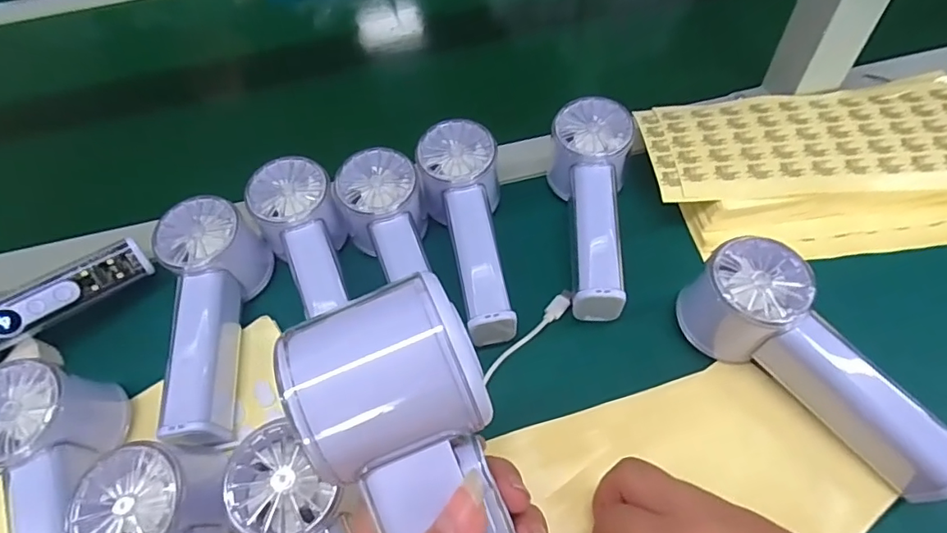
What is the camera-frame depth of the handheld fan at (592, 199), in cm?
35.6
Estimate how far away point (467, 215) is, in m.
0.33
